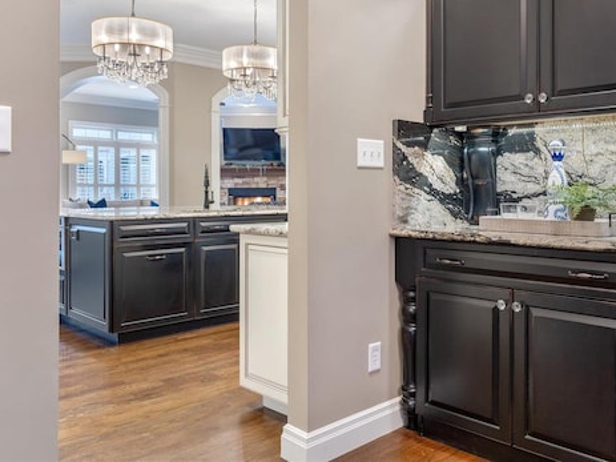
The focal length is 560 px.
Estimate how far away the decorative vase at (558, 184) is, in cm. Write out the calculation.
Edge pixels: (556, 139), (557, 220)
True size: about 33.5 cm
Size in the image = sqrt((557 - 556)^2 + (220 - 139)^2) = 81 px
Depth = focal length * true size / size in the image = 560 * 33.5 / 81 = 231.6 cm
